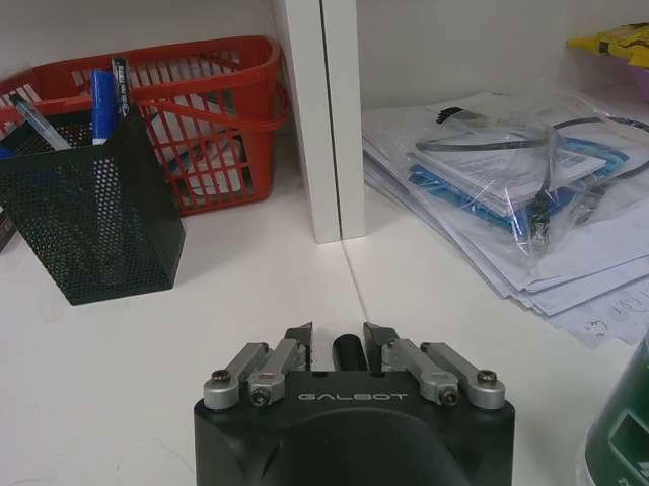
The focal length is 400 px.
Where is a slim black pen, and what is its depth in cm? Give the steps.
Pixel: (348, 349)
Edge pixels: (333, 352), (363, 352)
Span in the image = 363 - 333 = 30 px
True span ≈ 1.6 cm
Distance = focal length * true span / span in the image = 400 * 1.6 / 30 = 21.3 cm
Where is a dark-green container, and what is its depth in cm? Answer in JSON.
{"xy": [621, 430], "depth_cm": 11.6}
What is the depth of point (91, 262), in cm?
25.3
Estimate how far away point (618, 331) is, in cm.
21.0
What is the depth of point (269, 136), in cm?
32.4
